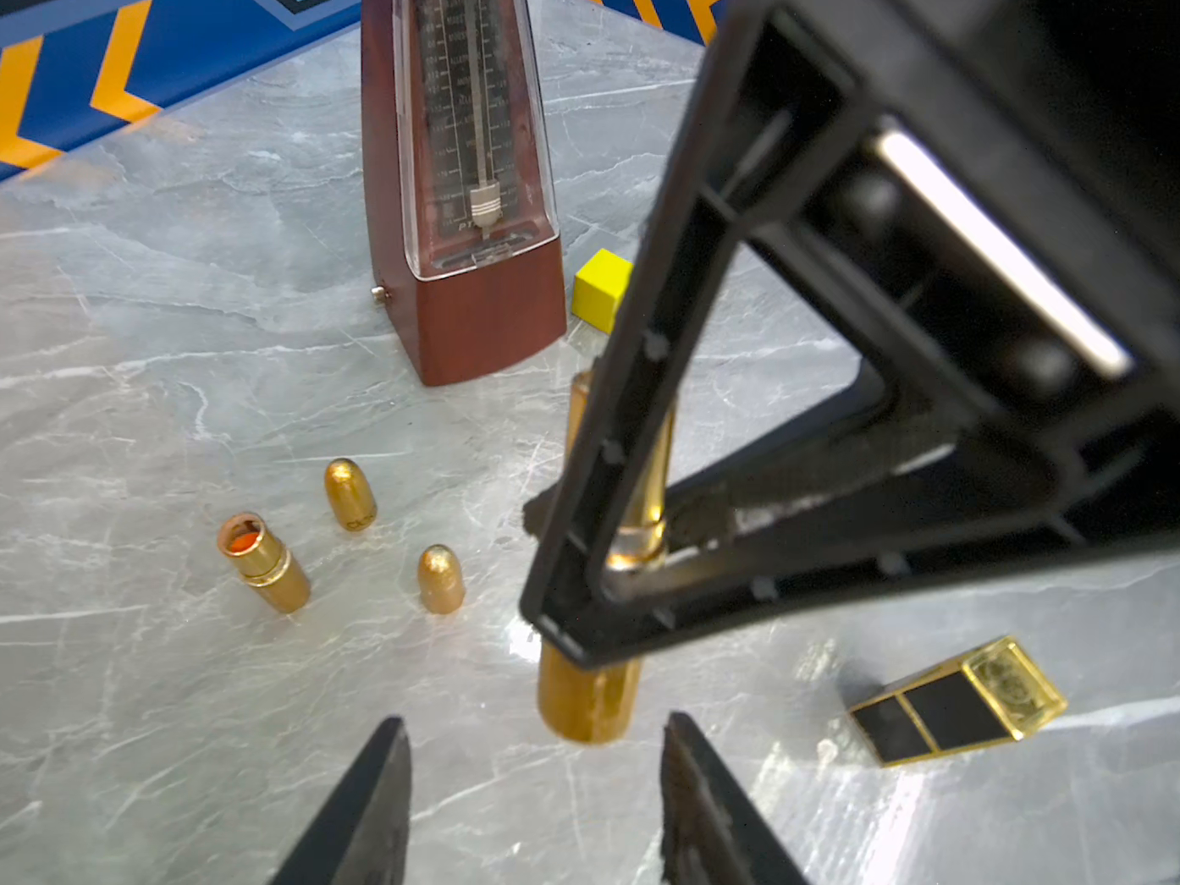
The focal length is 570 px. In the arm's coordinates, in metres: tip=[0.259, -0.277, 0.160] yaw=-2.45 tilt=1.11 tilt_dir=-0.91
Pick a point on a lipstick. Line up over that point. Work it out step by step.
Lipstick: at (589, 698)
Spot straight below the gripper: (540, 743)
Error right in the image ≈ 0.007 m
Error up in the image ≈ 0.006 m
Image right, in the arm's axes = (cos(yaw), sin(yaw)) = (cos(-2.45), sin(-2.45)) = (-0.770, -0.638)
Image up, in the arm's axes = (-sin(yaw), cos(yaw)) = (0.638, -0.770)
Move = error right * image right + error up * image up = 0.007 * (-0.770, -0.638) + 0.006 * (0.638, -0.770) = (-0.002, -0.009) m
New position = tip + move = (0.259, -0.277) + (-0.002, -0.009) = (0.257, -0.286) m
Length of the move = sqrt((-0.002)^2 + (-0.009)^2) = 0.009 m
Lined up before moving (within 0.02 m)? 0.009 < 0.02, so yes
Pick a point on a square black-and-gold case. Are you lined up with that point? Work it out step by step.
Square black-and-gold case: at (959, 701)
Spot straight below the gripper: (540, 743)
Error right in the image ≈ 0.140 m
Error up in the image ≈ 0.025 m
Image right, in the arm's axes = (cos(yaw), sin(yaw)) = (cos(-2.45), sin(-2.45)) = (-0.770, -0.638)
Image up, in the arm's axes = (-sin(yaw), cos(yaw)) = (0.638, -0.770)
Move = error right * image right + error up * image up = 0.140 * (-0.770, -0.638) + 0.025 * (0.638, -0.770) = (-0.092, -0.109) m
New position = tip + move = (0.259, -0.277) + (-0.092, -0.109) = (0.167, -0.386) m
Length of the move = sqrt((-0.092)^2 + (-0.109)^2) = 0.143 m
Lined up (within 0.02 m)? 0.143 >= 0.02, so no
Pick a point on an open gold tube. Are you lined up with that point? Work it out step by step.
Open gold tube: at (263, 562)
Spot straight below the gripper: (540, 743)
Error right in the image ≈ -0.098 m
Error up in the image ≈ 0.070 m
Image right, in the arm's axes = (cos(yaw), sin(yaw)) = (cos(-2.45), sin(-2.45)) = (-0.770, -0.638)
Image up, in the arm's axes = (-sin(yaw), cos(yaw)) = (0.638, -0.770)
Move = error right * image right + error up * image up = -0.098 * (-0.770, -0.638) + 0.070 * (0.638, -0.770) = (0.120, 0.009) m
New position = tip + move = (0.259, -0.277) + (0.120, 0.009) = (0.379, -0.268) m
Length of the move = sqrt(0.120^2 + 0.009^2) = 0.120 m
Lined up (within 0.02 m)? 0.120 >= 0.02, so no
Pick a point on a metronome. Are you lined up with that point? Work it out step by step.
Metronome: at (456, 189)
Spot straight below the gripper: (540, 743)
Error right in the image ≈ -0.035 m
Error up in the image ≈ 0.216 m
Image right, in the arm's axes = (cos(yaw), sin(yaw)) = (cos(-2.45), sin(-2.45)) = (-0.770, -0.638)
Image up, in the arm's axes = (-sin(yaw), cos(yaw)) = (0.638, -0.770)
Move = error right * image right + error up * image up = -0.035 * (-0.770, -0.638) + 0.216 * (0.638, -0.770) = (0.165, -0.144) m
New position = tip + move = (0.259, -0.277) + (0.165, -0.144) = (0.424, -0.421) m
Length of the move = sqrt(0.165^2 + (-0.144)^2) = 0.219 m
Lined up (within 0.02 m)? 0.219 >= 0.02, so no
